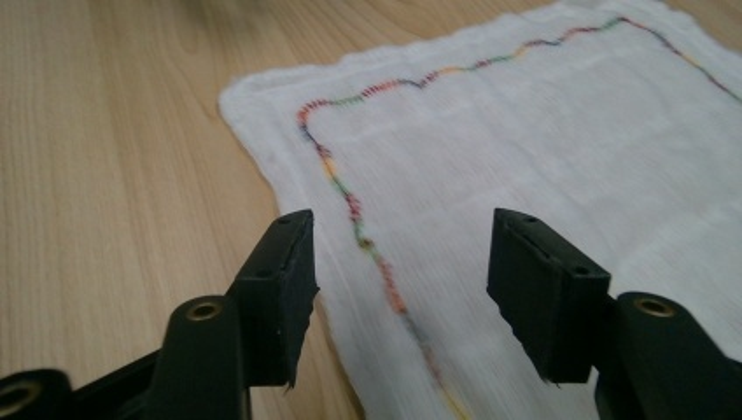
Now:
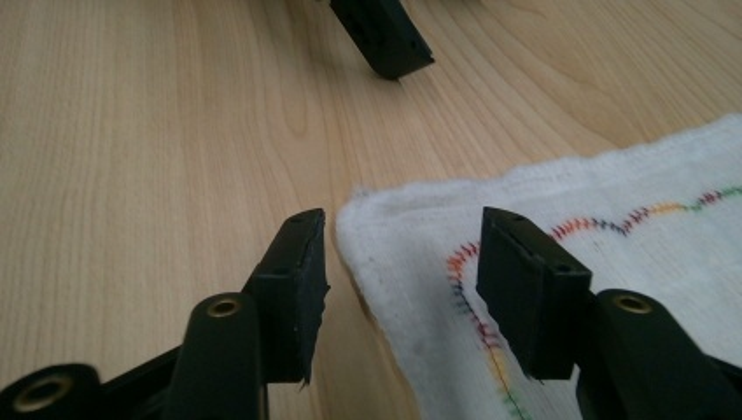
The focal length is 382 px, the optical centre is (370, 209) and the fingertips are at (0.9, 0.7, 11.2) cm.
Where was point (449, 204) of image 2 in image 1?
[299, 81]
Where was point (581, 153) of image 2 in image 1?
[396, 43]
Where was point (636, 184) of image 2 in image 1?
[432, 58]
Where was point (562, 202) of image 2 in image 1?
[378, 72]
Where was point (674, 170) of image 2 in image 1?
[460, 49]
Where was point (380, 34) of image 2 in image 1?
out of view
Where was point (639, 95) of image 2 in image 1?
[445, 7]
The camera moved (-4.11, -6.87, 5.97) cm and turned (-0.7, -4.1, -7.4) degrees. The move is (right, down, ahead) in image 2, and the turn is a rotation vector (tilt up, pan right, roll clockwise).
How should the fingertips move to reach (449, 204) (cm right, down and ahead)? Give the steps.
In image 1: (299, 81)
Lens distortion: small
Corrected for the turn = (299, 81) rotated by (0.7, 4.1, 7.4) degrees = (344, 71)
Shift in y = 71 - 204 = -133 px
Pixels from centre = 71 - 209 = -138 px
Depth = (focal length × move down - pixels from centre × move ahead) / shift = (382 × (-6.87) - (-138) × 5.97) / (-133) = (-2624.34 - (-823.86)) / (-133) = -1800.48 / (-133) = 13.5 cm
Right of the camera = (x - centre x) × depth / focal length = (449 - 370) × 13.5 / 382 = 2.8 cm
Down from the camera = (y - centre y) × depth / focal length = (204 - 209) × 13.5 / 382 = -0.2 cm
From the fingertips = (right, down, depth) - fingertips = (2.8, -0.2, 13.5) - (0.9, 0.7, 11.2) = (1.9, -0.9, 2.3) cm
Would closing now pinch that exact spot? no
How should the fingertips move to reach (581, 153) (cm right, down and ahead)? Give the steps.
In image 1: (396, 43)
Lens distortion: small
Corrected for the turn = (396, 43) rotated by (0.7, 4.1, 7.4) degrees = (446, 42)
Shift in x = 446 - 581 = -135 px
Pixels from centre = 446 - 370 = 76 px
Depth = (focal length × move right - pixels from centre × move ahead) / shift = (382 × (-4.11) - 76 × 5.97) / (-135) = (-1570.02 - 453.72) / (-135) = -2023.74 / (-135) = 15.0 cm
Right of the camera = (x - centre x) × depth / focal length = (581 - 370) × 15.0 / 382 = 8.3 cm
Down from the camera = (y - centre y) × depth / focal length = (153 - 209) × 15.0 / 382 = -2.2 cm
From the fingertips = (right, down, depth) - fingertips = (8.3, -2.2, 15.0) - (0.9, 0.7, 11.2) = (7.4, -2.9, 3.8) cm
Would closing now pinch that exact spot? no
